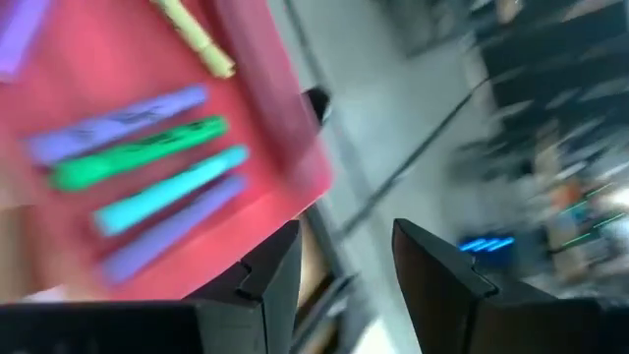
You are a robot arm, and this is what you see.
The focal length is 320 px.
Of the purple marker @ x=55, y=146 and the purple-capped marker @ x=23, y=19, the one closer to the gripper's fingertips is the purple marker.
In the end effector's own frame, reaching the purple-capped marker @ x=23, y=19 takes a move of 17.2 cm left, 7.6 cm up and 9.4 cm forward.
